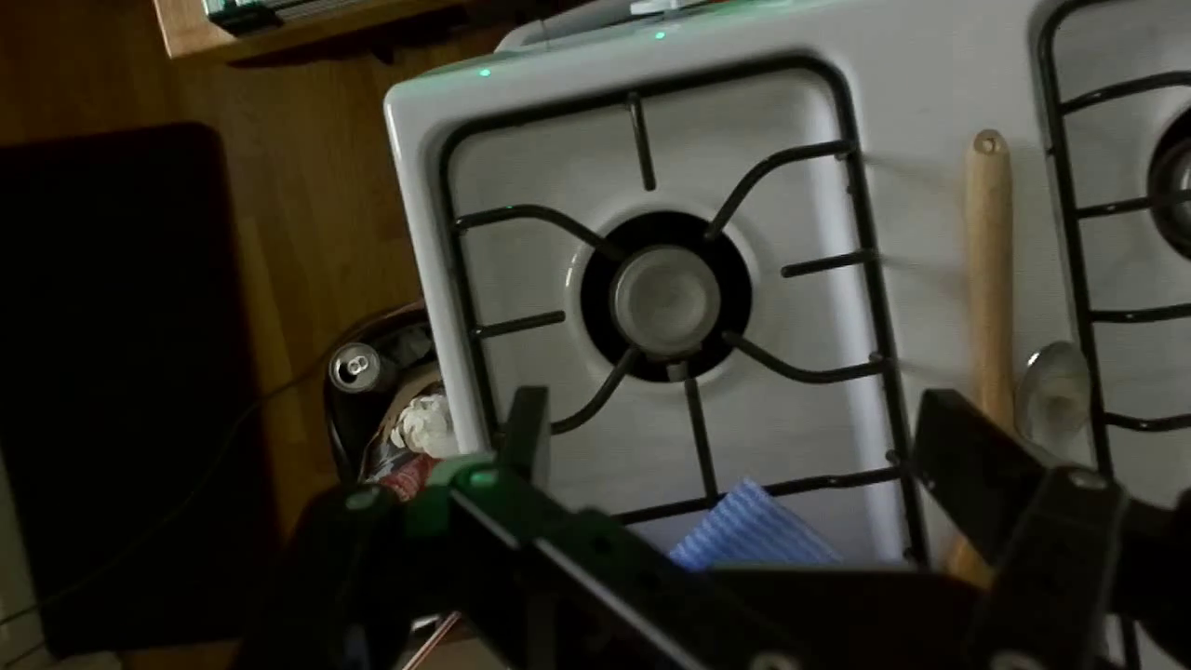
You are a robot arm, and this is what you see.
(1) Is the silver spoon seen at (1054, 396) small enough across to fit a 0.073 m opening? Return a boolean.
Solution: true
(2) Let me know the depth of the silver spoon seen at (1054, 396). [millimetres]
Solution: approx. 372 mm
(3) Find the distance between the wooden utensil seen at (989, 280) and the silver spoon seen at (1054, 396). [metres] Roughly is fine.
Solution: approx. 0.07 m
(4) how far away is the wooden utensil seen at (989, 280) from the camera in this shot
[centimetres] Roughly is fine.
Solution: approx. 37 cm
